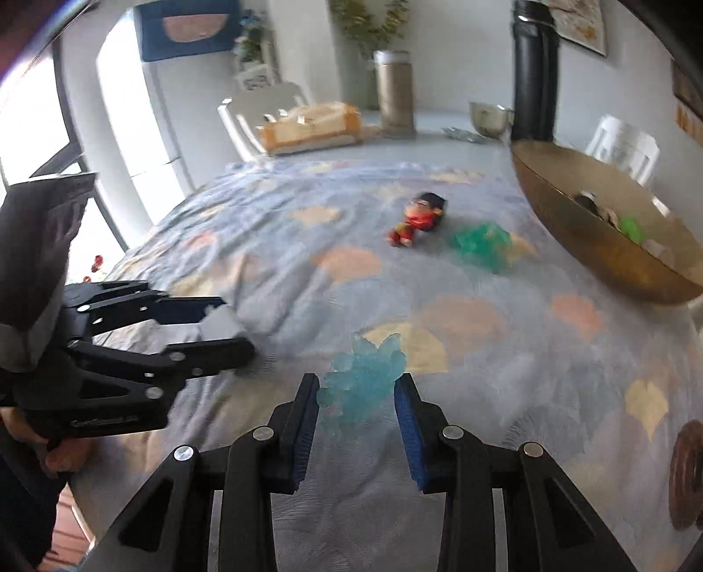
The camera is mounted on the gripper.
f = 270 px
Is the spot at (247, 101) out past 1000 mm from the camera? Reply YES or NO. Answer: NO
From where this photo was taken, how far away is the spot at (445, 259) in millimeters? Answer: 202
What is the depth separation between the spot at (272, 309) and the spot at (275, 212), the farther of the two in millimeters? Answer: 97
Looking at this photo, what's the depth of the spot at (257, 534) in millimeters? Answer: 40
